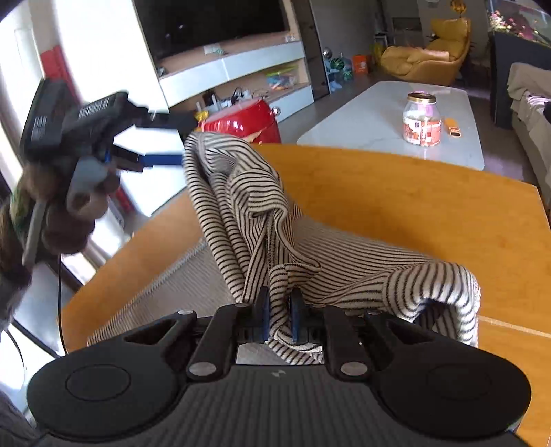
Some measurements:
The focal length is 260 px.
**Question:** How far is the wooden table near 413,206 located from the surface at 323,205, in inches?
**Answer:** Around 4.6 in.

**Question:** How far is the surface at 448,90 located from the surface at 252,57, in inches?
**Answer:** Around 61.2 in.

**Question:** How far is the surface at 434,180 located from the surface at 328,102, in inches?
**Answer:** Around 102.7 in.

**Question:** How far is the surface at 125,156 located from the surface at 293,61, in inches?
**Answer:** Around 107.2 in.

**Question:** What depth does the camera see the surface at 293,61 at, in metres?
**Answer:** Around 2.294 m.

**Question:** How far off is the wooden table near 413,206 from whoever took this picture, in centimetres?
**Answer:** Around 28.9 cm.

